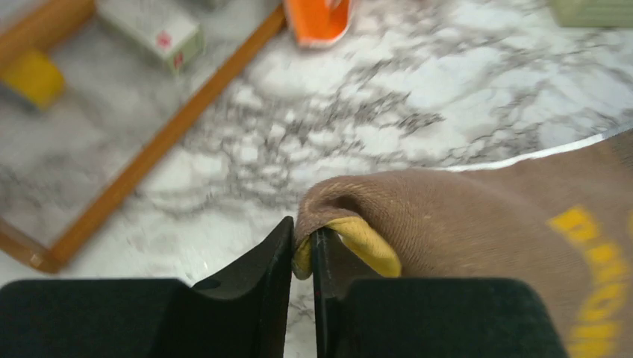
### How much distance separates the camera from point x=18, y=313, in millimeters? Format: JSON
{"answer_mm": 32}

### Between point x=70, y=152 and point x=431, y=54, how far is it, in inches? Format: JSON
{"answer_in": 18.1}

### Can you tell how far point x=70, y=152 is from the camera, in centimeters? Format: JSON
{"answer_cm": 32.7}

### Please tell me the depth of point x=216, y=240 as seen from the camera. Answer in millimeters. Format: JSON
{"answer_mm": 327}

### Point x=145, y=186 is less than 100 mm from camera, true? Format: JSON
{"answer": false}

